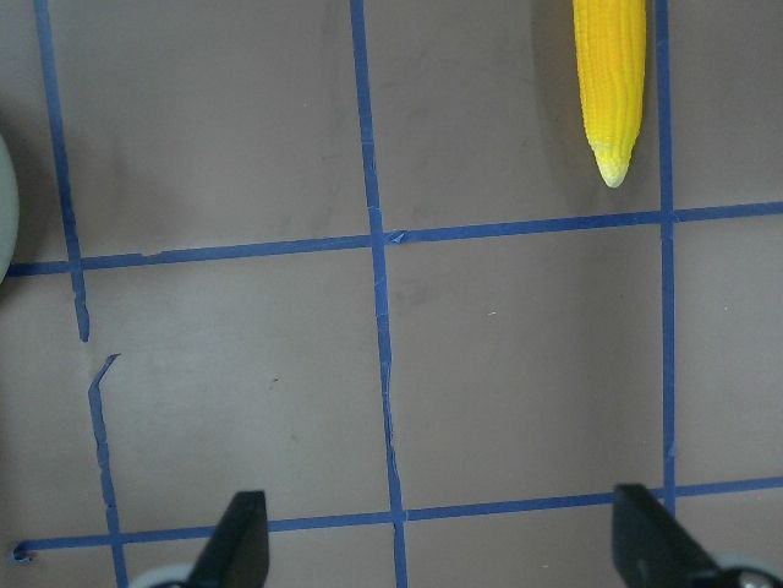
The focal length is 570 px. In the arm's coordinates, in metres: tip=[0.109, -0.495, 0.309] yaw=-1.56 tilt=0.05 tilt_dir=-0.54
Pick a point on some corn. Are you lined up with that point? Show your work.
Corn: at (609, 27)
Where the gripper would land: (402, 341)
Offset right in the image ≈ 0.149 m
Offset up in the image ≈ 0.227 m
Image right, in the arm's axes = (cos(yaw), sin(yaw)) = (cos(-1.56), sin(-1.56)) = (0.011, -1.000)
Image up, in the arm's axes = (-sin(yaw), cos(yaw)) = (1.000, 0.011)
Move = offset right · image right + offset up · image up = 0.149 · (0.011, -1.000) + 0.227 · (1.000, 0.011) = (0.229, -0.147) m
Target = tip + move = (0.109, -0.495) + (0.229, -0.147) = (0.338, -0.642) m
Length of the move = √(0.229² + (-0.147)²) = 0.272 m
Lined up (within 0.02 m)? 0.272 ≥ 0.02, so no
